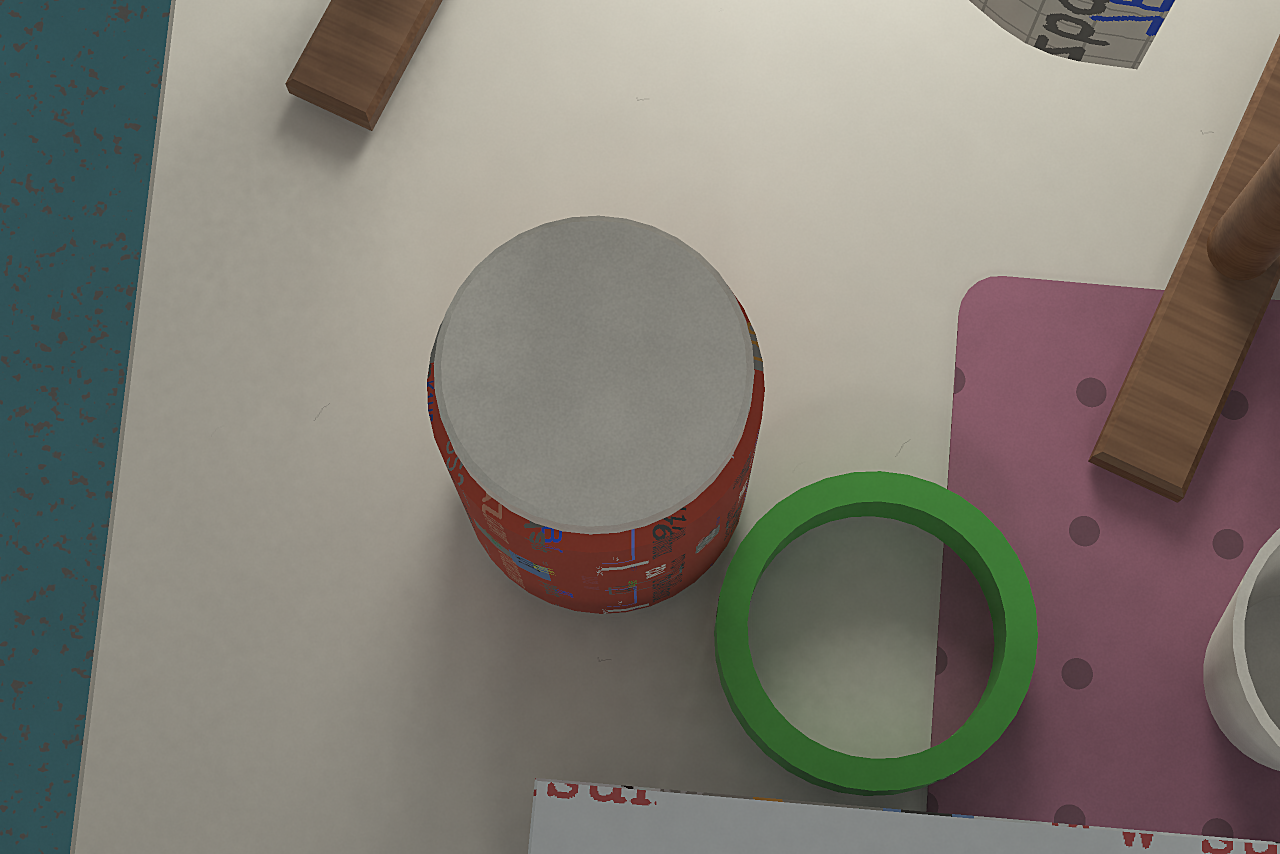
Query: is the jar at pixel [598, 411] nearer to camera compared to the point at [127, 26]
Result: yes
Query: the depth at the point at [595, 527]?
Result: It's 56.1cm away.
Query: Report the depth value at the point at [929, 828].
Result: Estimated at 59.8cm.
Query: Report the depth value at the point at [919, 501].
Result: 67.0cm or so.
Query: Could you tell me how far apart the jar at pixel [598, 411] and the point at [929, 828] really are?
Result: roughly 14.5cm
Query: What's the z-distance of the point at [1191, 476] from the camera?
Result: The depth is 68.5cm.
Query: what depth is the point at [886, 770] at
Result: The camera is 65.2cm from the point at [886, 770].
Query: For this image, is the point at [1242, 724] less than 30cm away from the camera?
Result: no
